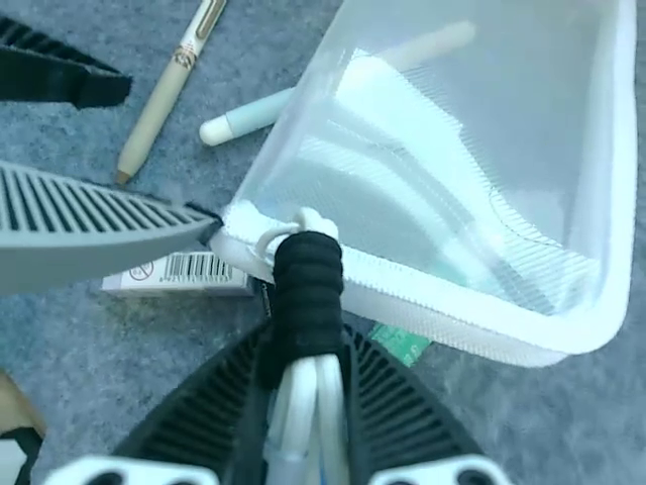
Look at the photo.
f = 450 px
* **range to the black-grip pen at (x=306, y=273):** 0.107 m
* **the spot at (x=187, y=123) ↔ the spot at (x=112, y=469) distance:** 0.190 m
* **which nearer the spot at (x=440, y=407) or the spot at (x=351, y=136):** the spot at (x=440, y=407)
* **the spot at (x=112, y=469) distance from viewpoint:** 0.071 m
* **the spot at (x=313, y=328) z distance from camera:** 0.103 m
* **measured depth of the spot at (x=55, y=276):** 0.096 m
* **more remote of the spot at (x=187, y=123) and the spot at (x=58, y=95):** the spot at (x=187, y=123)
* **estimated 3D distance, the black-grip pen at (x=306, y=273) to the spot at (x=313, y=328):** 0.013 m
